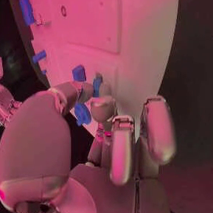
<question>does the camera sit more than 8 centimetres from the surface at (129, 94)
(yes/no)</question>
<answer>Yes</answer>
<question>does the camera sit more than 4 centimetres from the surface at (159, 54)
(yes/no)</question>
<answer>Yes</answer>
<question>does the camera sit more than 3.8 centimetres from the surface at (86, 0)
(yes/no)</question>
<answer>Yes</answer>
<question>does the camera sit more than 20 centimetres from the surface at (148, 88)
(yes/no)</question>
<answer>No</answer>
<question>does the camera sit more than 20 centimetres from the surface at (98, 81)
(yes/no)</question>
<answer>No</answer>
